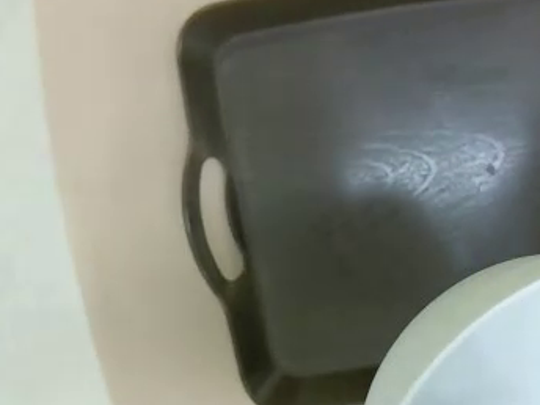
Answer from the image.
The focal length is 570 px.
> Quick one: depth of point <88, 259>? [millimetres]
About 393 millimetres.
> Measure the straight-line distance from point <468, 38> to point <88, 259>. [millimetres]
About 311 millimetres.
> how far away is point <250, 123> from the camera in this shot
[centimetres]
About 38.5 centimetres.
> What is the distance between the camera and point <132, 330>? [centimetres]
About 39.7 centimetres.
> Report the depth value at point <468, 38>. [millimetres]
About 376 millimetres.
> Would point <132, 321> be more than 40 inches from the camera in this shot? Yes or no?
No.
